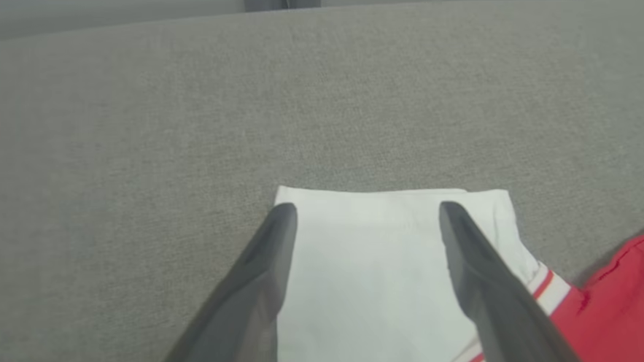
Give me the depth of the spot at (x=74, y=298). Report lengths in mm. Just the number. 167
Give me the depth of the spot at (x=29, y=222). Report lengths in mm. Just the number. 182
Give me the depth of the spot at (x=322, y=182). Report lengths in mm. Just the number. 194
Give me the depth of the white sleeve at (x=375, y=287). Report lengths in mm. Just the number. 170
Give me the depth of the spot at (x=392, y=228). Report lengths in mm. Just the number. 181
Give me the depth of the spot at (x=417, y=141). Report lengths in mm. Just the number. 208
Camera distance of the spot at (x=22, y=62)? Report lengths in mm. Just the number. 225
